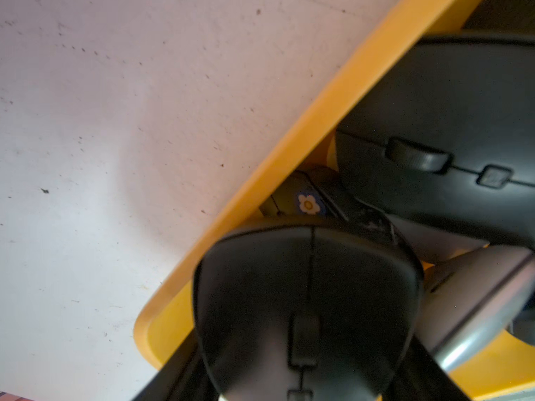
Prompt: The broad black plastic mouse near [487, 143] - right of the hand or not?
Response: yes

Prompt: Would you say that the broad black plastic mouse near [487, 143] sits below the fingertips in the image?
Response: no

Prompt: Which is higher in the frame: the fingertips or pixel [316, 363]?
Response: the fingertips

